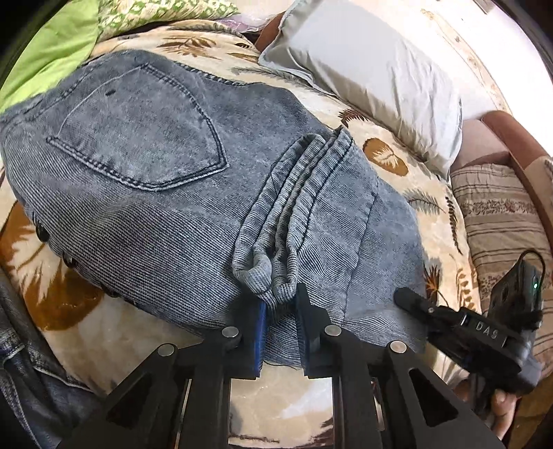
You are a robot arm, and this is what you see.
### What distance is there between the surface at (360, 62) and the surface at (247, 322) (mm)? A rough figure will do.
Just about 621 millimetres.

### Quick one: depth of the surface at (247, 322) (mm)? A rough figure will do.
About 85 millimetres.

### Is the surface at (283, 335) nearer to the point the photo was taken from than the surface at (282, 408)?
yes

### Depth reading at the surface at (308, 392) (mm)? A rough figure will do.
Looks like 152 millimetres.

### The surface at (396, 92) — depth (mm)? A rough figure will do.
Its depth is about 432 millimetres.

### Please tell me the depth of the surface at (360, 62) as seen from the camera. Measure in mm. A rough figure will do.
I'd say 397 millimetres.

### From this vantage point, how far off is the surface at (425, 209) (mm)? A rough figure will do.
Looks like 387 millimetres.

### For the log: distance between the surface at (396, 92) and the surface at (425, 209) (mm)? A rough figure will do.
340 millimetres or so.

